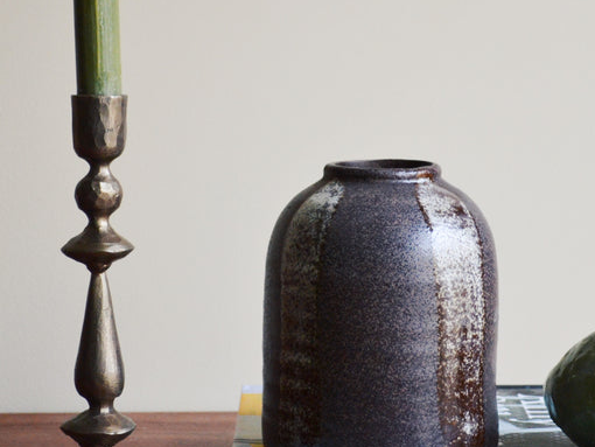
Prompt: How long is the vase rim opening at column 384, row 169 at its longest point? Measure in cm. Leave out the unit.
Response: 5.6

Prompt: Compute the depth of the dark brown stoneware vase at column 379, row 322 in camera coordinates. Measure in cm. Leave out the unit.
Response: 86.2

